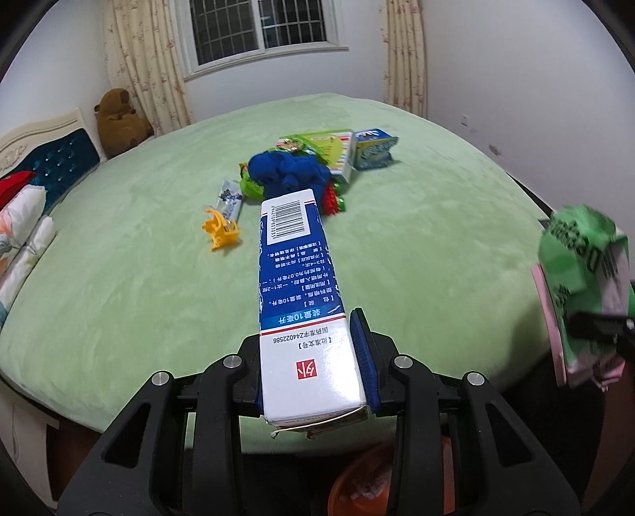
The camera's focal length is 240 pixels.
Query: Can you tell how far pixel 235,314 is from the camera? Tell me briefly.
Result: Along the camera's viewing axis, pixel 235,314 is 219 mm out.
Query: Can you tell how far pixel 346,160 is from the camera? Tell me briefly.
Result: Along the camera's viewing axis, pixel 346,160 is 341 mm out.
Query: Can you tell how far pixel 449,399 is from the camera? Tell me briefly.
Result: Along the camera's viewing axis, pixel 449,399 is 62 mm out.
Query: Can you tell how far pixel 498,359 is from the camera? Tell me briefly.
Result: Along the camera's viewing axis, pixel 498,359 is 152 mm out.
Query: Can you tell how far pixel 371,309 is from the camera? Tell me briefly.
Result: Along the camera's viewing axis, pixel 371,309 is 206 mm out.
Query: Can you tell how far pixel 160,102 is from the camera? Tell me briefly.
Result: Along the camera's viewing axis, pixel 160,102 is 1535 mm out.
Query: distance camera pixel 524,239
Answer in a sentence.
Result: The distance from the camera to pixel 524,239 comes out to 234 mm.
